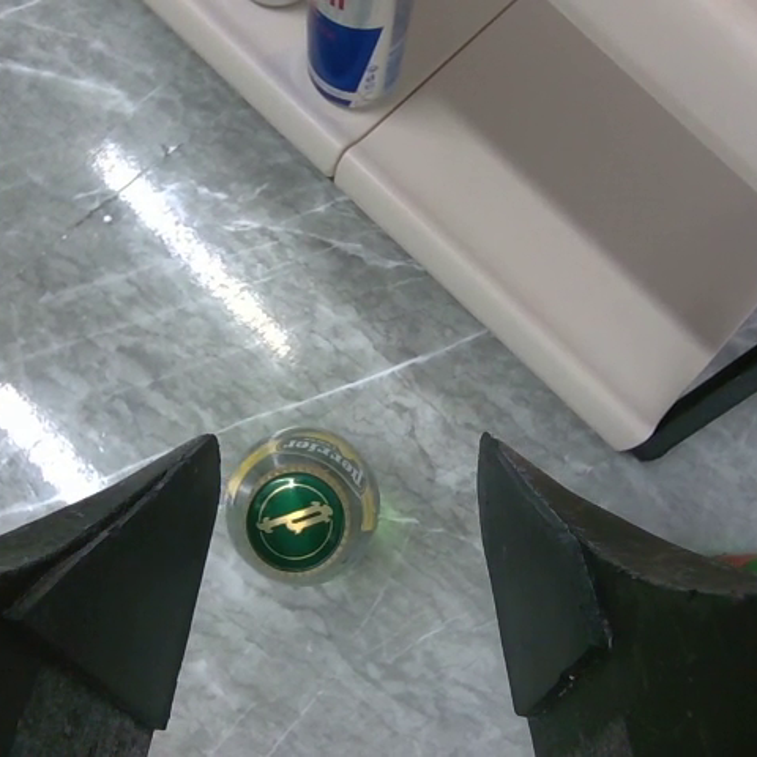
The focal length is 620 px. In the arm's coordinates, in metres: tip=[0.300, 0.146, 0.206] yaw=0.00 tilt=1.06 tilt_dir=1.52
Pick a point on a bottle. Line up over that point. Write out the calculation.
Bottle: pixel (300, 492)
Going straight down, the gripper lands at: (337, 464)
Error right in the picture: about -0.011 m
Error up in the picture: about -0.010 m
Picture right, in the arm's axes = (cos(yaw), sin(yaw)) = (cos(0.00), sin(0.00)) = (1.000, 0.000)
Picture up, in the arm's axes = (-sin(yaw), cos(yaw)) = (0.000, 1.000)
Move = error right * picture right + error up * picture up = -0.011 * (1.000, 0.000) + (-0.010) * (0.000, 1.000) = (-0.011, -0.010) m
New position = tip + move = (0.300, 0.146) + (-0.011, -0.010) = (0.289, 0.136) m
Length of the move = sqrt((-0.011)^2 + (-0.010)^2) = 0.015 m
Lined up already (within 0.02 m)? 0.015 < 0.02, so yes
